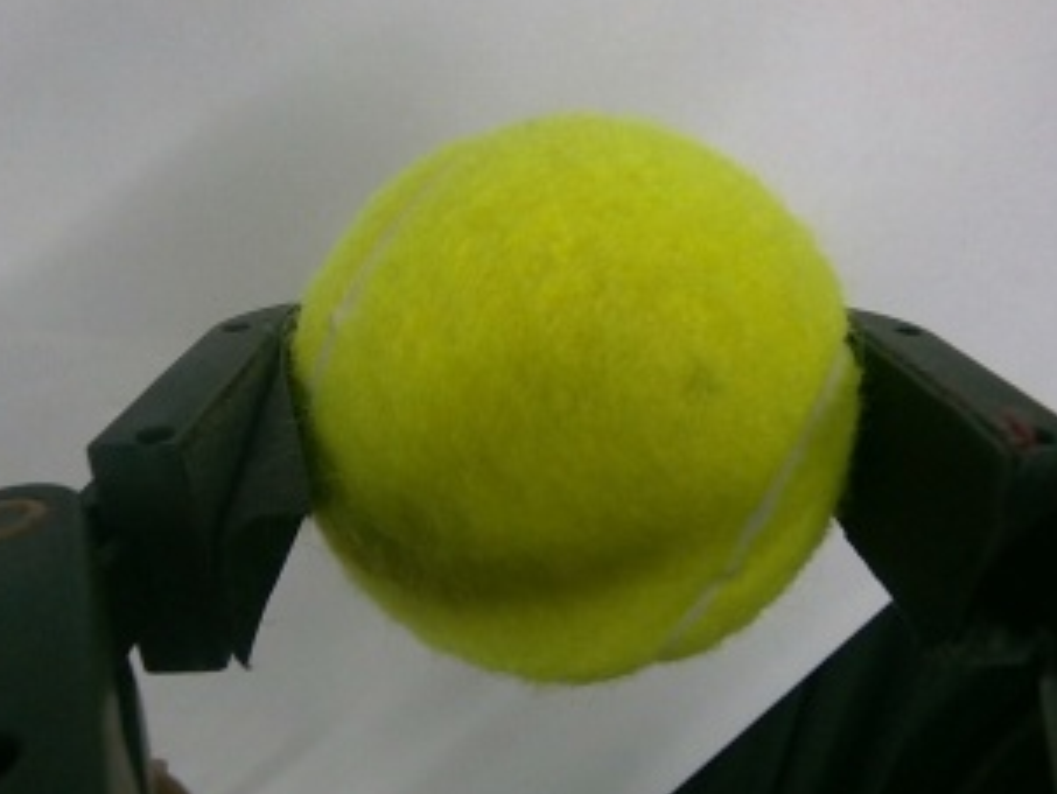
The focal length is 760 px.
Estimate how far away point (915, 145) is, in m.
0.183
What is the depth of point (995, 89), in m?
0.185
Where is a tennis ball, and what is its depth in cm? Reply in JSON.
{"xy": [579, 376], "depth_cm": 6.1}
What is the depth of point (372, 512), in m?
0.069
